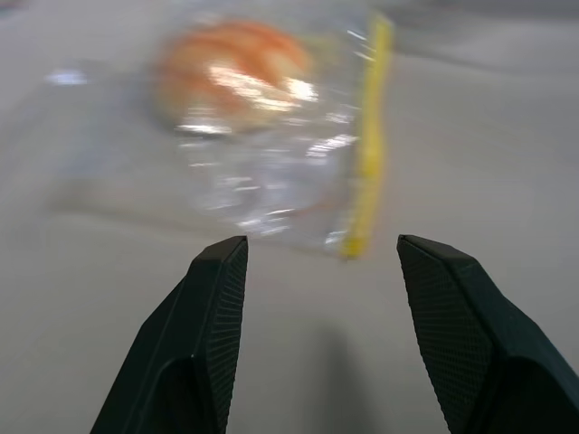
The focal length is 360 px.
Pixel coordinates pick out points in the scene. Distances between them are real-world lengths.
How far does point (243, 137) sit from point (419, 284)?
0.14m

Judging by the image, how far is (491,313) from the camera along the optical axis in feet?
0.20

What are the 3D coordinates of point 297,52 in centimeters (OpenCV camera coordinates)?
(0.5, -11.0, 23.6)

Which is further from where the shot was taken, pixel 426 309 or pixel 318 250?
pixel 318 250

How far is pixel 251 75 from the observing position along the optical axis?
0.22 meters

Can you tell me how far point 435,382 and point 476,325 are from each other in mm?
24

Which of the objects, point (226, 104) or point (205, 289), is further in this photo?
point (226, 104)

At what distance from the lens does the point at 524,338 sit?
0.192ft

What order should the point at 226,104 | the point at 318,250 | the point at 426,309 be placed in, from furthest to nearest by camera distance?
the point at 226,104
the point at 318,250
the point at 426,309

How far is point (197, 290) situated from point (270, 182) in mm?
110

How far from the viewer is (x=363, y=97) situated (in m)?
0.21

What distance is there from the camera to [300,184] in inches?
6.77

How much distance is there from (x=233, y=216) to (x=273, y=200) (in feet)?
0.07

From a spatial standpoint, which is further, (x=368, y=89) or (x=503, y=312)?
(x=368, y=89)

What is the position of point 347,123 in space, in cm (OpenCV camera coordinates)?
(3.2, -5.3, 19.9)

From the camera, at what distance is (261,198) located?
16.7cm

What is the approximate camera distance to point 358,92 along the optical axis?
21.4cm

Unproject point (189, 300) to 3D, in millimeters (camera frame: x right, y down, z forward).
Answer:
(-19, 15, 67)

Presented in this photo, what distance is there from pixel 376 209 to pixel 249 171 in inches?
2.54

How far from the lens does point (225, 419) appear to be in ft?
0.23

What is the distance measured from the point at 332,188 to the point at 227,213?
0.165ft

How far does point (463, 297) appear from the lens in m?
0.07

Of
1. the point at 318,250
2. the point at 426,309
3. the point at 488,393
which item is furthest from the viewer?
the point at 318,250
